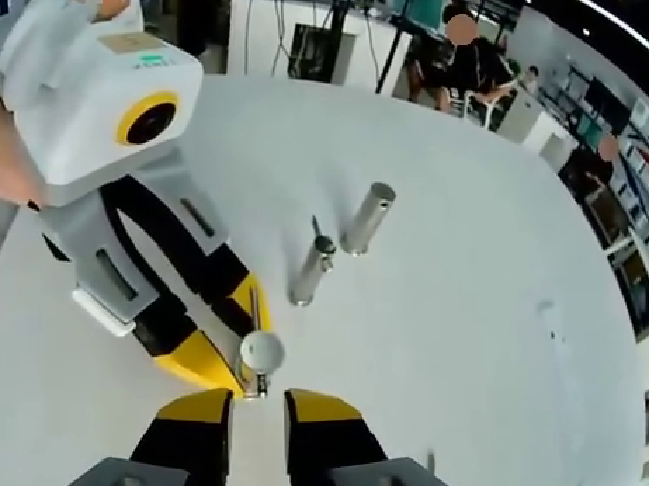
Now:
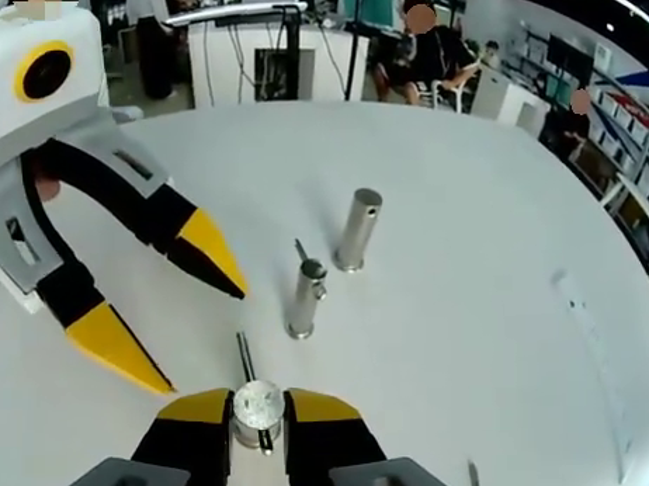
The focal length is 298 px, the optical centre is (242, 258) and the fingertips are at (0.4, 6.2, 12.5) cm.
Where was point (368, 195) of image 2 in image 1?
[383, 190]
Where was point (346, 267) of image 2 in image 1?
[351, 250]
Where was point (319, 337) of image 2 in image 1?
[316, 308]
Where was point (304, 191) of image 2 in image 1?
[324, 174]
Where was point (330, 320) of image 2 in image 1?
[330, 295]
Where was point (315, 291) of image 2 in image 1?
[322, 264]
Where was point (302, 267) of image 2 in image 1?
[316, 241]
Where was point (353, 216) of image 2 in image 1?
[366, 206]
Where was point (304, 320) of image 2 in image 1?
[305, 290]
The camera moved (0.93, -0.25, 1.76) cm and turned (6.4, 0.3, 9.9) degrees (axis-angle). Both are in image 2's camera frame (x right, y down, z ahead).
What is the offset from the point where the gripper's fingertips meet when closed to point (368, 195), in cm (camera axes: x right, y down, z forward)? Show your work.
Same point in image 1: (383, 190)
Lens distortion: too large to triangulate
Depth by eye ≈ 17.9 cm
Right of the camera ≈ 8.2 cm
Down from the camera ≈ -4.1 cm
Offset = (right, down, depth) − fingertips = (8.2, -4.1, 17.9) − (0.4, 6.2, 12.5) = (7.8, -10.3, 5.4) cm
If I closed now, would that point be between the fingertips? no
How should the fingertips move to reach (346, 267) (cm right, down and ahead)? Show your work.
Same point in image 1: (351, 250)
Lens distortion: small
Without the rotation = (351, 250) rotated by (-6.4, -0.3, -9.9) degrees = (349, 265)
Disparity in x = 349 − 346 = 3 px, too small to triangulate
Depth by eye ≈ 21.8 cm
Right of the camera ≈ 7.9 cm
Down from the camera ≈ 0.7 cm
Offset = (right, down, depth) − fingertips = (7.9, 0.7, 21.8) − (0.4, 6.2, 12.5) = (7.5, -5.5, 9.3) cm
If I closed now, would that point be between the fingertips? no
